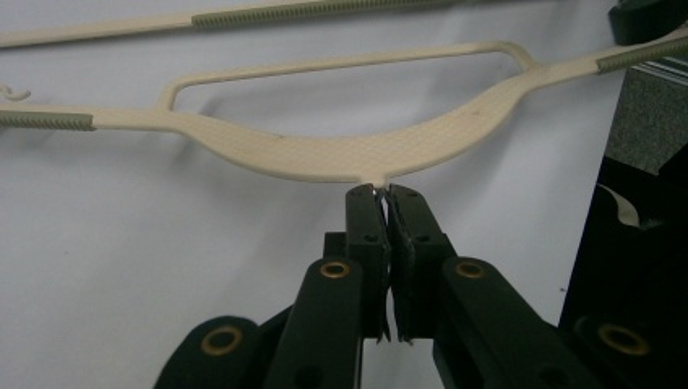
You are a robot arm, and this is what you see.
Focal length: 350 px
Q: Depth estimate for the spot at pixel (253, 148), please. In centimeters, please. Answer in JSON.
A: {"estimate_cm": 10.3}
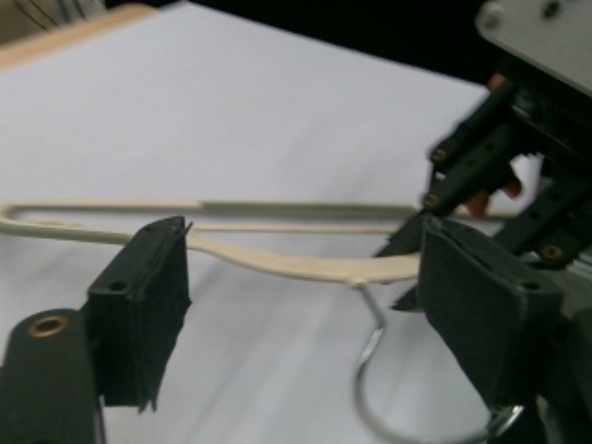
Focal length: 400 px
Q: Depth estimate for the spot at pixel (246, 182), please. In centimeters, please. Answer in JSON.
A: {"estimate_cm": 30.5}
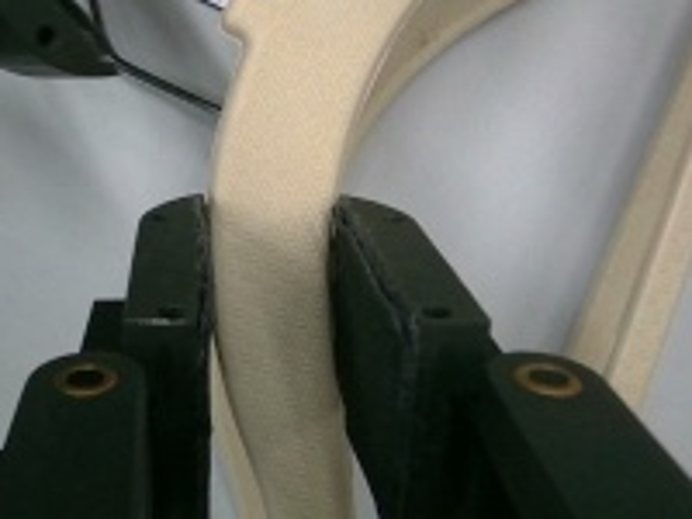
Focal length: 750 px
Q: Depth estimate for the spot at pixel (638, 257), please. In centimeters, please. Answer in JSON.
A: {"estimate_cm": 13.9}
